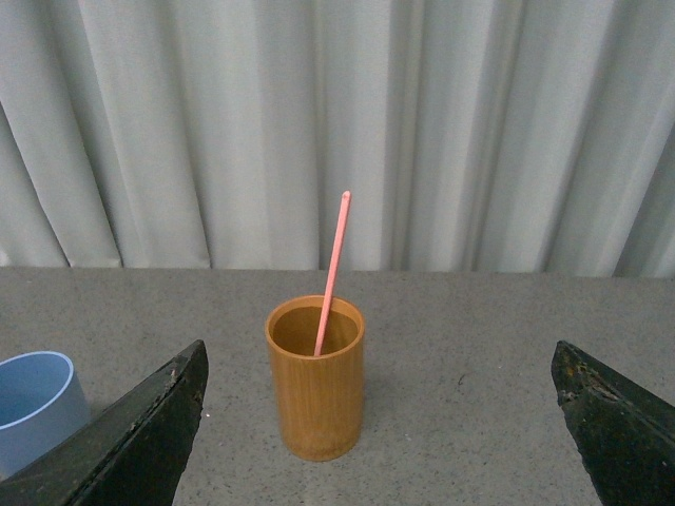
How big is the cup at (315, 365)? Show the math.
True size ≈ 14.6 cm
Endpoints: (315, 295), (315, 460)
Apparent size = 460 - 295 = 165 px
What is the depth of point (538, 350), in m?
0.50
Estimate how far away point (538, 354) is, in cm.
49.7
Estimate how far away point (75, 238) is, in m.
0.63
